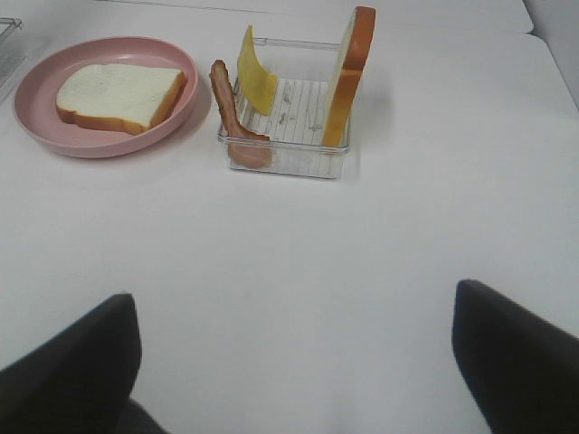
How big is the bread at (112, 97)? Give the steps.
Actual size ≈ 13.0 cm
Endpoints: (57, 92), (174, 103)
Apparent size = √((174 − 57)² + (103 − 92)²) = 118 px
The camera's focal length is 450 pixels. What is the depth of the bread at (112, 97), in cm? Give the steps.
Depth = focal length × actual size ÷ apparent size = 450 × 13.0 ÷ 118 = 49.6 cm
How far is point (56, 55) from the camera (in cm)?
56.7
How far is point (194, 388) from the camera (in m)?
0.342
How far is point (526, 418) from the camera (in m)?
0.089
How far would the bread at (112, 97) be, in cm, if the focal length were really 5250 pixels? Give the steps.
Depth = focal length × actual size ÷ apparent size = 5250 × 13.0 ÷ 118 = 578.4 cm
